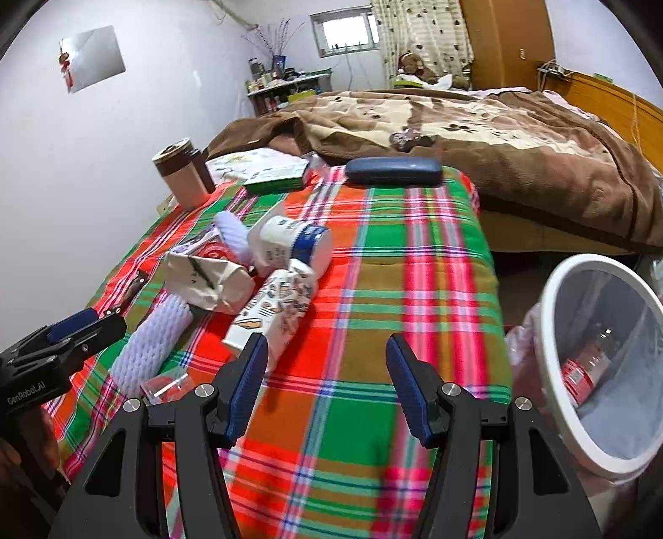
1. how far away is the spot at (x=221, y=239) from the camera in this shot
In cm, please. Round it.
About 27 cm.
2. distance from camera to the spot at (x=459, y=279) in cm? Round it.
It's 21 cm away.
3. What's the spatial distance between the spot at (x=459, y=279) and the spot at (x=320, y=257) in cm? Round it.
Straight line: 12 cm.
